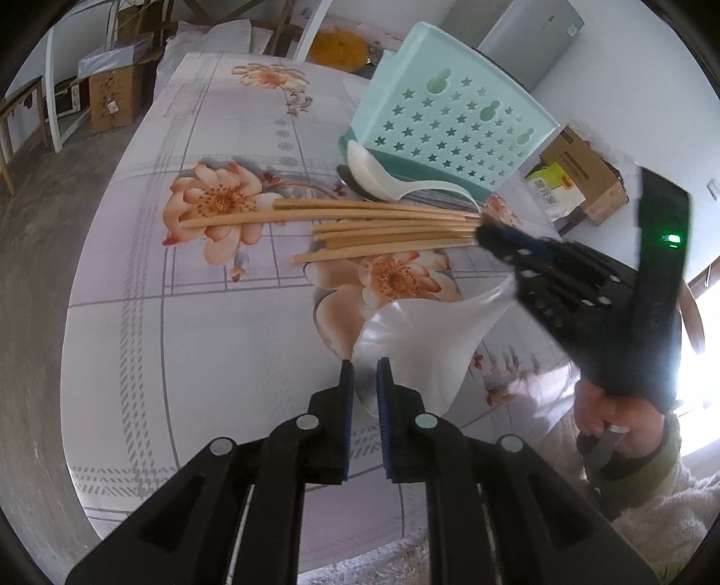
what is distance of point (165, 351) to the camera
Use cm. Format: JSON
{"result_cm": 10.0}
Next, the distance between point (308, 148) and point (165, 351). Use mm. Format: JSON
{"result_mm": 197}
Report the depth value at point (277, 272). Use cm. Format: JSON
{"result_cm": 14.5}
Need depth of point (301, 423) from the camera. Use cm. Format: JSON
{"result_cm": 7.4}
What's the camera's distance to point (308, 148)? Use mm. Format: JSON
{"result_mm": 212}
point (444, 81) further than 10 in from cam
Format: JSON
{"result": false}
